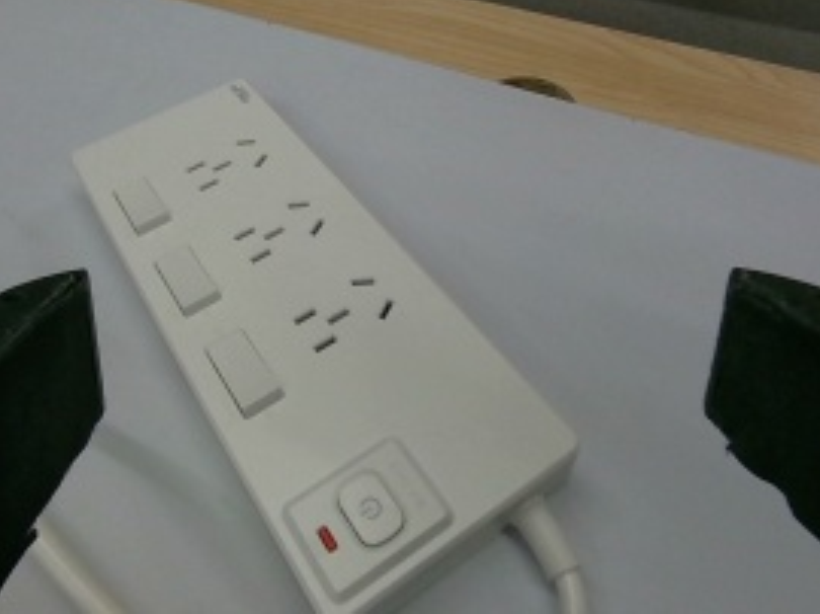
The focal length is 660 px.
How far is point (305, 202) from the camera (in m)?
0.249
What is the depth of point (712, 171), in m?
0.274
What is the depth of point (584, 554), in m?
0.188
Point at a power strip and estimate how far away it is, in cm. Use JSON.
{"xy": [393, 439], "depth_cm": 18.7}
